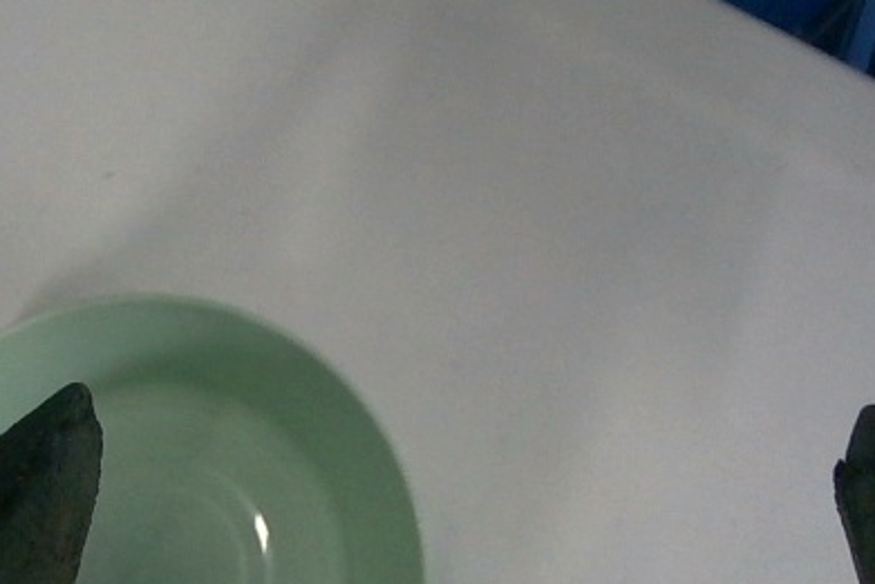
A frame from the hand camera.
> Determine the left-right offset of the green bowl near (x=222, y=538) from the fingertips.
(A) 5.4 cm to the right
(B) 5.4 cm to the left
(B)
